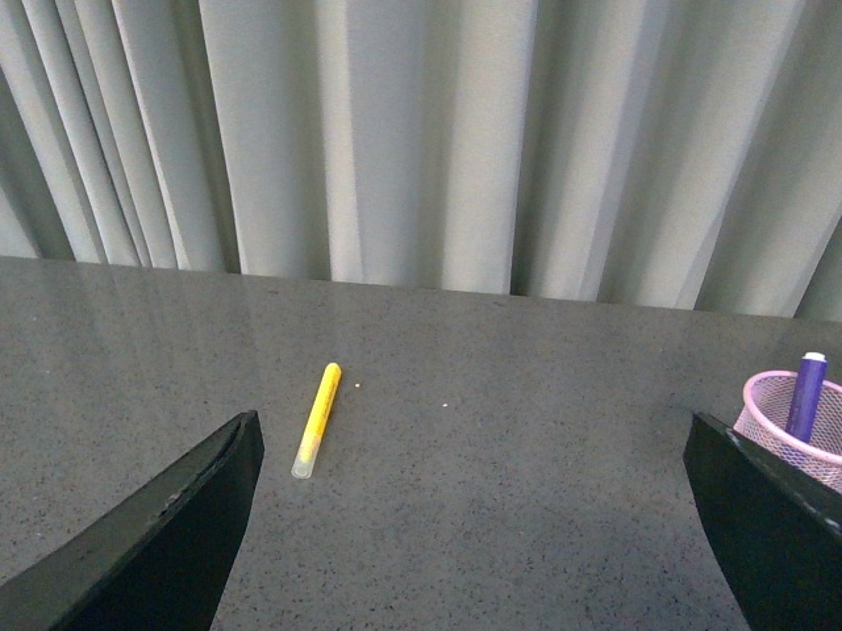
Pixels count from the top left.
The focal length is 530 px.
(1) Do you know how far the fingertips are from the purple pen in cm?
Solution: 38.1
